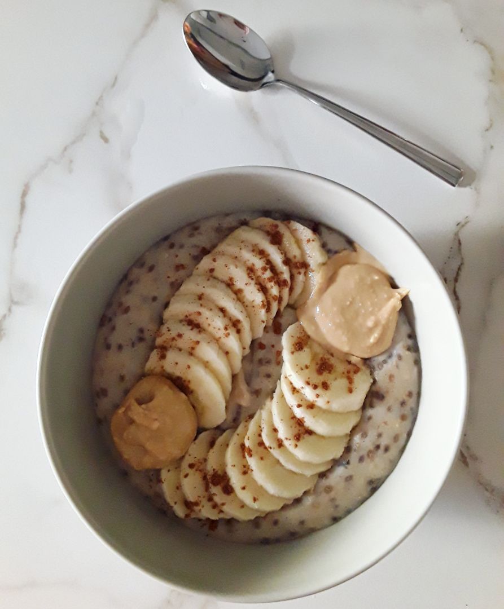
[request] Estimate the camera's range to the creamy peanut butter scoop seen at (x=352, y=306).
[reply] Around 351 mm.
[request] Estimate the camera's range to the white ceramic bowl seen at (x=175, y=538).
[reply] Around 351 mm.
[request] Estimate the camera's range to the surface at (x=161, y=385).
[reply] Around 351 mm.
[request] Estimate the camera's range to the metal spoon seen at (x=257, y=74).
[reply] Around 361 mm.
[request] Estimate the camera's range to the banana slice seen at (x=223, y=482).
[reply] Around 354 mm.
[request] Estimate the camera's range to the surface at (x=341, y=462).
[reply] Around 354 mm.
